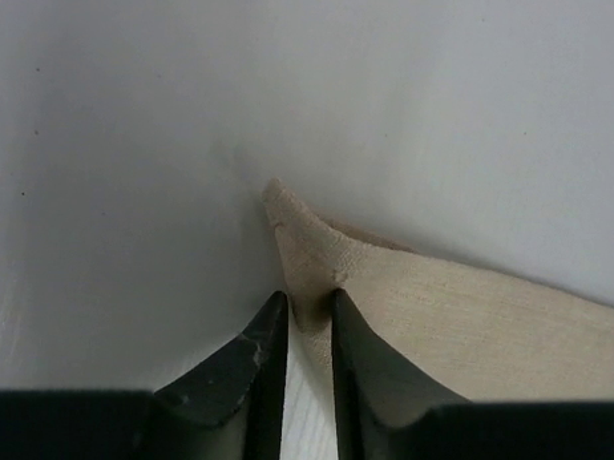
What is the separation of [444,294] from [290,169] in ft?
0.250

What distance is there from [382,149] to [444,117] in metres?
0.028

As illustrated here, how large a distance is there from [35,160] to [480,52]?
0.140m

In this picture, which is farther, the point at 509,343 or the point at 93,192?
the point at 509,343

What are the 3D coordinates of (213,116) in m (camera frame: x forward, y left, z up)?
(0.131, 0.023, 0.028)

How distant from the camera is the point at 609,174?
0.228 meters

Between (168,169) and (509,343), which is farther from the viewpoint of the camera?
(509,343)

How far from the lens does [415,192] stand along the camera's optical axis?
17.1 centimetres

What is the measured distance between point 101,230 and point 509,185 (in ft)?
0.473

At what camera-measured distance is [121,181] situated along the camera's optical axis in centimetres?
12.2

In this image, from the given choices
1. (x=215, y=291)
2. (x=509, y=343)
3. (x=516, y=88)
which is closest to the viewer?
(x=215, y=291)

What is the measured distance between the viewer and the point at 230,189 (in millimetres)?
137

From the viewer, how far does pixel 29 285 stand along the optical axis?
0.116 metres

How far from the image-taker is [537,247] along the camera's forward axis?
210 millimetres

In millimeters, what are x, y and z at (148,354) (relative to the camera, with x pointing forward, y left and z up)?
(133, 41, -32)

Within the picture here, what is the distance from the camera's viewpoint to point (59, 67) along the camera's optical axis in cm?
11.1

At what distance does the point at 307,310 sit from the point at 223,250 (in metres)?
0.032

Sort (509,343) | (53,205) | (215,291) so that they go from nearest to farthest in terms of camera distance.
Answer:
(53,205) < (215,291) < (509,343)

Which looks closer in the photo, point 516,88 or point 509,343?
point 516,88

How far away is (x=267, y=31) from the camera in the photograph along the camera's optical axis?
13.4 centimetres

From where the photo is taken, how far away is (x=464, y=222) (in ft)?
0.607

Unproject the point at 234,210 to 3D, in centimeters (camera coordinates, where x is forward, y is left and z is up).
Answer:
(13.8, 1.9, 0.5)
